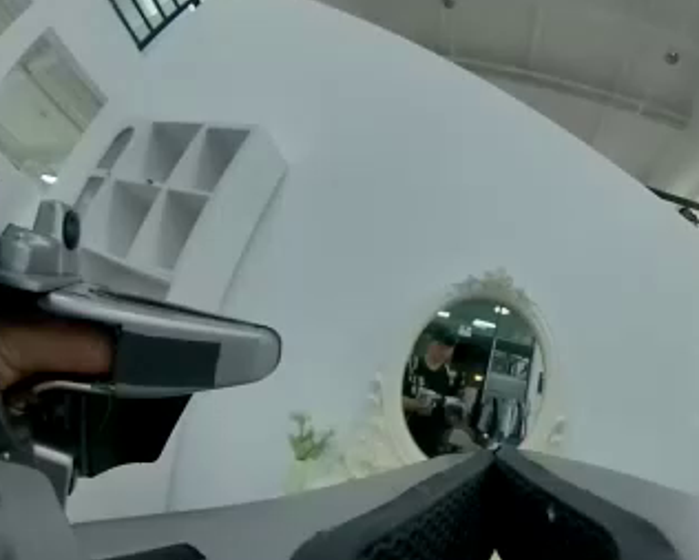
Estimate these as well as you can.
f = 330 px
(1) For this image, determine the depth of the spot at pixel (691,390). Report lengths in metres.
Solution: 0.68 metres
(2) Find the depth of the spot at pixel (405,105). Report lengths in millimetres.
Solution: 1461 millimetres
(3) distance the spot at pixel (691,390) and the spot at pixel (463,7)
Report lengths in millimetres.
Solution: 5184 millimetres
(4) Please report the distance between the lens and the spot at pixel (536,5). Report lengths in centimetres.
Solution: 316 centimetres
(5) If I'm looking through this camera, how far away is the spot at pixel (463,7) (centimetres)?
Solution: 374 centimetres
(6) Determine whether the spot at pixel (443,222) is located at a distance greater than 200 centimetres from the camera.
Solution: no
